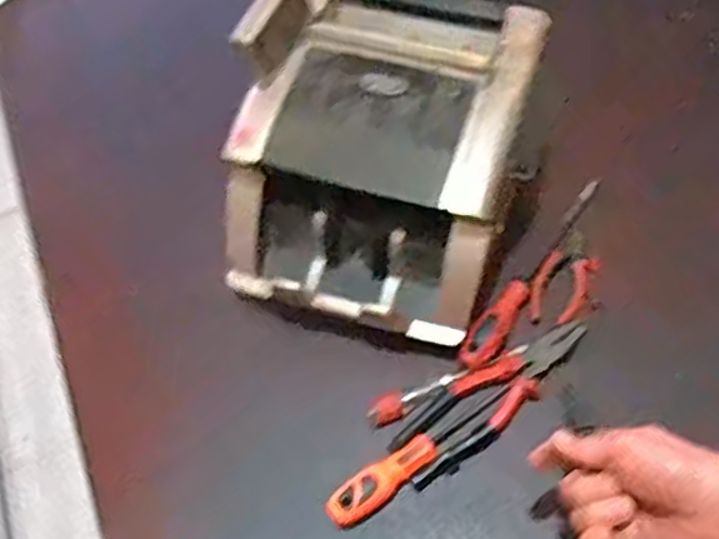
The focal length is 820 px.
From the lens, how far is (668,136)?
107.0 centimetres

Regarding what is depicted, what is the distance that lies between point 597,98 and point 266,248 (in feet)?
1.882

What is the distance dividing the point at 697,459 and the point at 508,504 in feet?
0.764

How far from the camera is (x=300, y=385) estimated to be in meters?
0.745

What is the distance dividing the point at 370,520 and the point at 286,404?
0.418 ft

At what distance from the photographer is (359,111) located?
702 mm

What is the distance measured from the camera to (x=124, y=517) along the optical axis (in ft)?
2.286

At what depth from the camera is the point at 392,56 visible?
736mm

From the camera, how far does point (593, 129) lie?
112.6cm

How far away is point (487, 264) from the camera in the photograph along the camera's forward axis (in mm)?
698

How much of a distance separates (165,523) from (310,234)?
283 mm

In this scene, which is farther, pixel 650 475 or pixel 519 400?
pixel 519 400

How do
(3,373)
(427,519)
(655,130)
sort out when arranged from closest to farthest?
(427,519), (655,130), (3,373)

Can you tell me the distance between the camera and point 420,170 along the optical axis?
687 mm

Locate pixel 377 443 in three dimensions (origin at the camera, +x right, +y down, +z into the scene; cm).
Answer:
(1.6, 15.5, 72.6)

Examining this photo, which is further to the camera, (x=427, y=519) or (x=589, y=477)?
(x=427, y=519)

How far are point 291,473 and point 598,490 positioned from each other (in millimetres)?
287

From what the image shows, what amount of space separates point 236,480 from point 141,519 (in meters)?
0.085

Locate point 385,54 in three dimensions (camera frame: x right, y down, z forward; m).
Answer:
(0.024, -0.192, 0.739)

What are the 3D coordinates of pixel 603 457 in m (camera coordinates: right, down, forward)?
(0.165, 0.127, 0.544)

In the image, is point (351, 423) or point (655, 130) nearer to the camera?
point (351, 423)

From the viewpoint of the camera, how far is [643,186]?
1.114 meters

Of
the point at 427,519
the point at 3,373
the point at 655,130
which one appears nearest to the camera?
the point at 427,519
